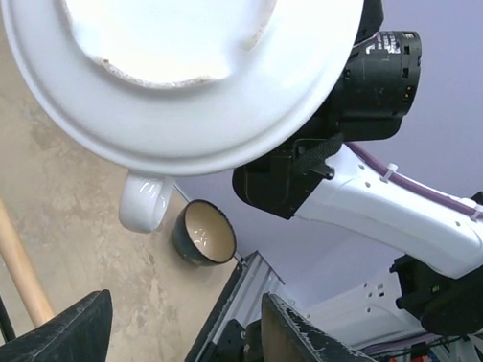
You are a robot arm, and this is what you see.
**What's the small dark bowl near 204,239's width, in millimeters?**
Around 120 mm, I'd say.

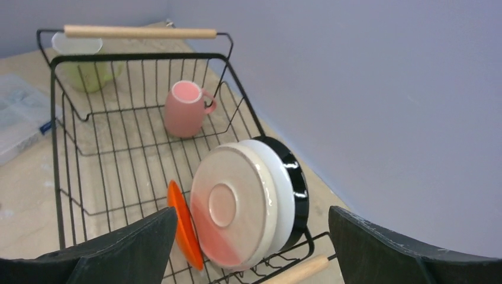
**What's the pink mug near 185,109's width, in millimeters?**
Around 85 mm, I'd say.

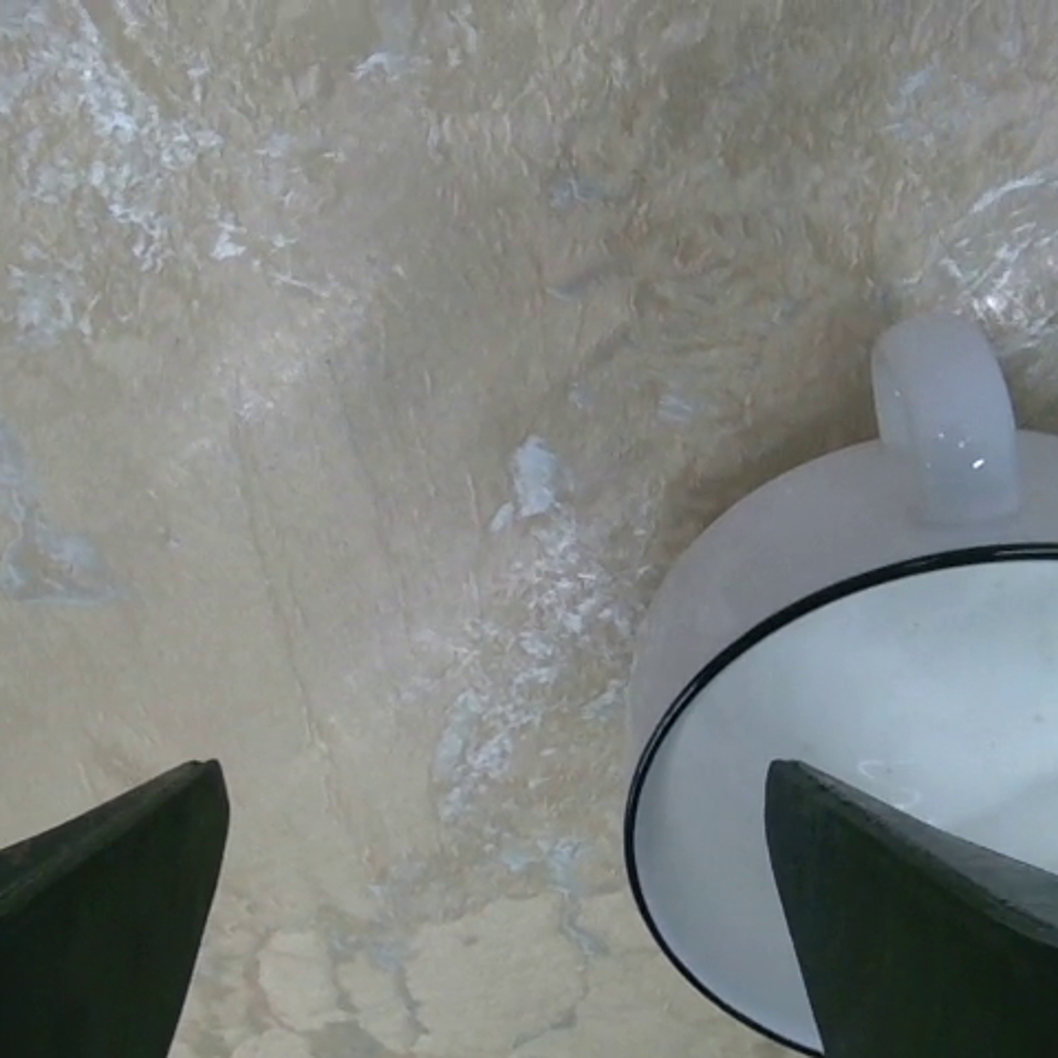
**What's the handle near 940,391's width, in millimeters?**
Around 18 mm, I'd say.

